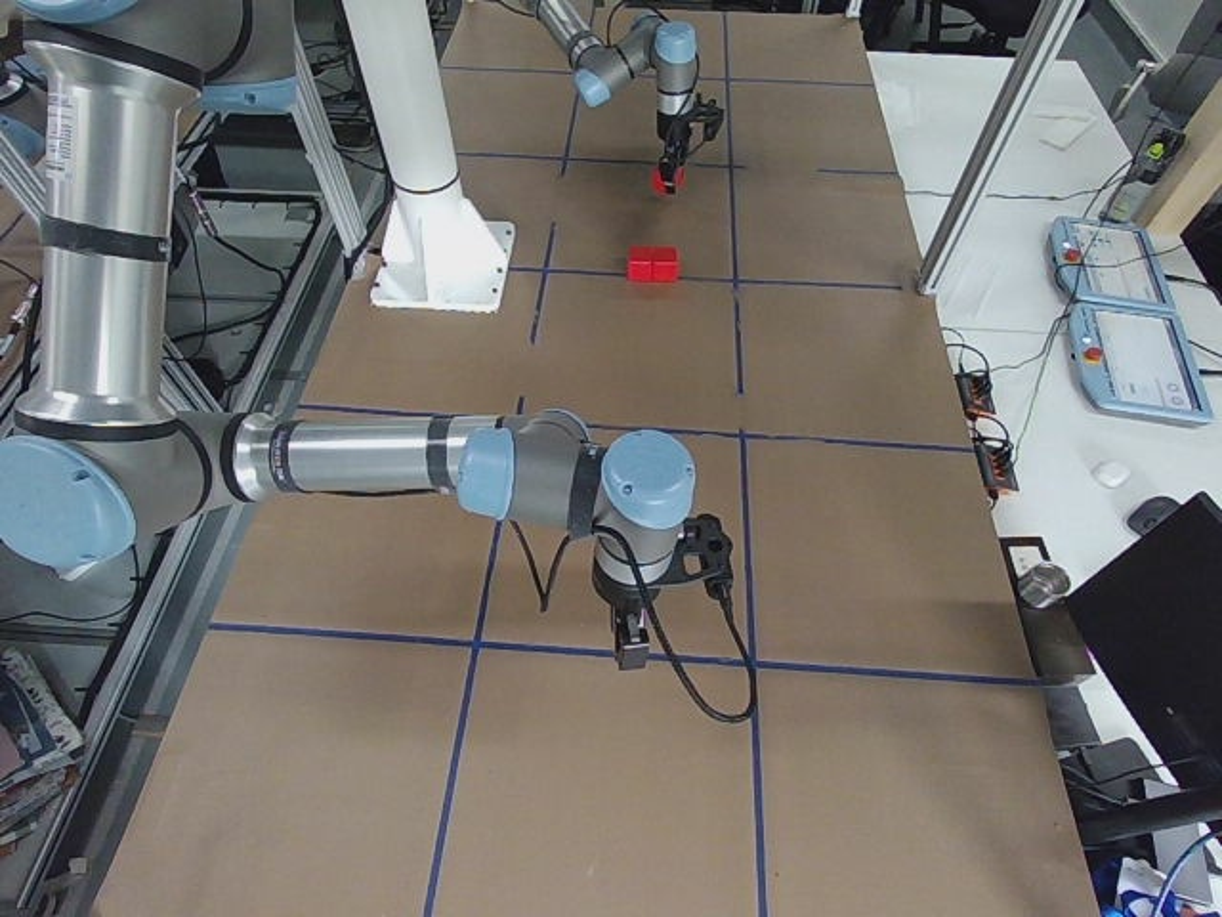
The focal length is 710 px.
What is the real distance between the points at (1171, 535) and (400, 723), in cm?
98.1
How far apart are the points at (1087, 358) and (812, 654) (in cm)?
94.0
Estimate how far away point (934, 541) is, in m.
1.117
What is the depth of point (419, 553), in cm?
110.6
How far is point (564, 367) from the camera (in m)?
1.332
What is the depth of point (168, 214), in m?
0.587
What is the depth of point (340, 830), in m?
0.887
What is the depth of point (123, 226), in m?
0.558
